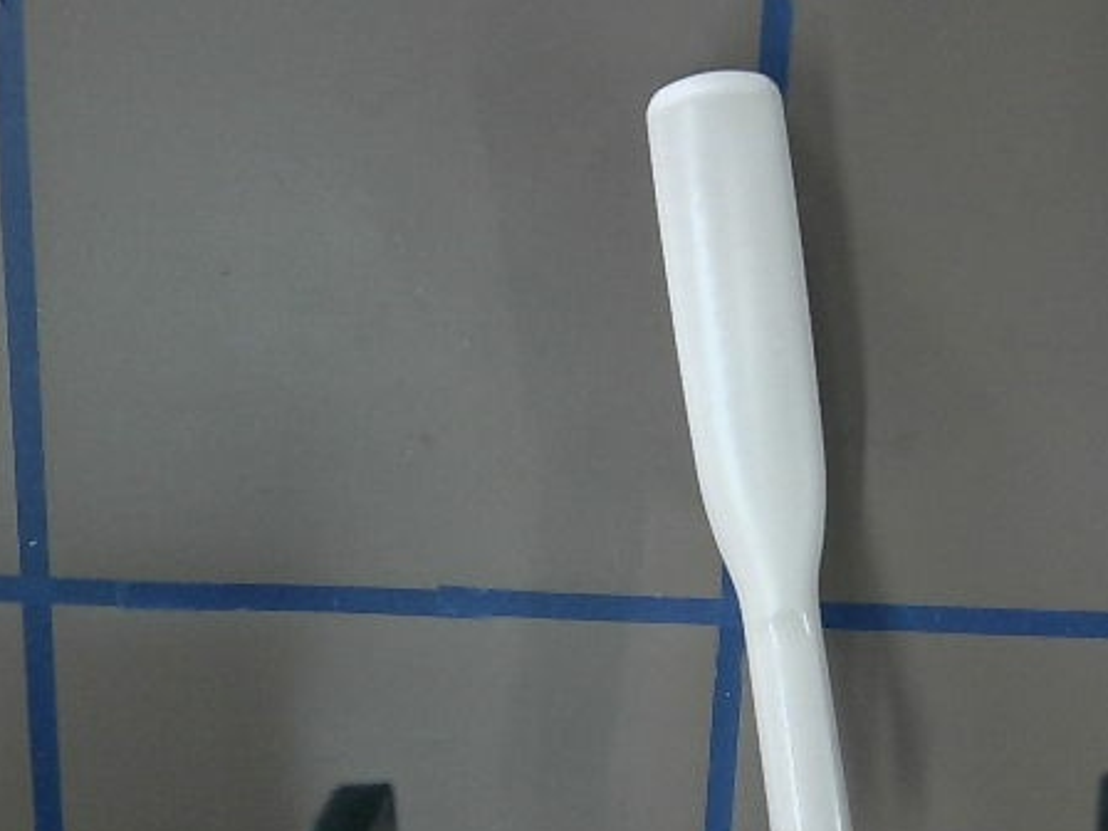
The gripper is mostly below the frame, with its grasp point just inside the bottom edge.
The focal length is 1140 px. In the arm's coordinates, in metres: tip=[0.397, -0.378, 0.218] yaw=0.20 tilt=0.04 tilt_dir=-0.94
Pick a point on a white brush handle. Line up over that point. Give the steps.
White brush handle: pixel (718, 132)
Where the gripper would land: (683, 477)
Gap right in the picture ≈ 0.009 m
Gap up in the picture ≈ 0.108 m
Picture right, in the arm's axes = (cos(yaw), sin(yaw)) = (cos(0.20), sin(0.20)) = (0.980, 0.199)
Picture up, in the arm's axes = (-sin(yaw), cos(yaw)) = (-0.199, 0.980)
Move = gap right × picture right + gap up × picture up = 0.009 × (0.980, 0.199) + 0.108 × (-0.199, 0.980) = (-0.013, 0.108) m
New position = tip + move = (0.397, -0.378) + (-0.013, 0.108) = (0.384, -0.270) m
Length of the move = √((-0.013)² + 0.108²) = 0.109 m
Lined up to begin with (within 0.02 m)? 0.109 ≥ 0.02, so no
